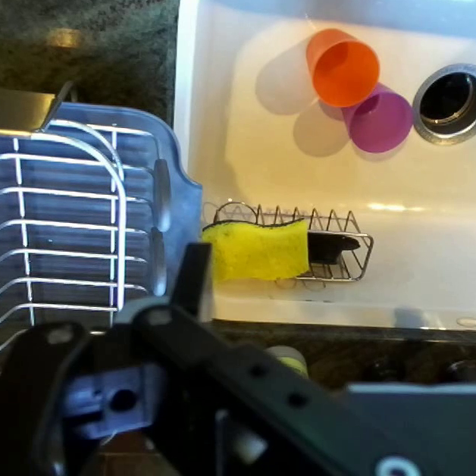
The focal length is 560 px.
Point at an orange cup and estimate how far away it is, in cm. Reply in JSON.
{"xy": [343, 61], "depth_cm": 60.9}
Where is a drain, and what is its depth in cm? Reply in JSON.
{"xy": [454, 101], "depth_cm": 70.7}
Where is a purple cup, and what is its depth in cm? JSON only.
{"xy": [377, 118], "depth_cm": 64.4}
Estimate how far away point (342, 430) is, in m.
0.07
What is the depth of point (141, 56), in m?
0.45
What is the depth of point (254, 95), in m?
0.69
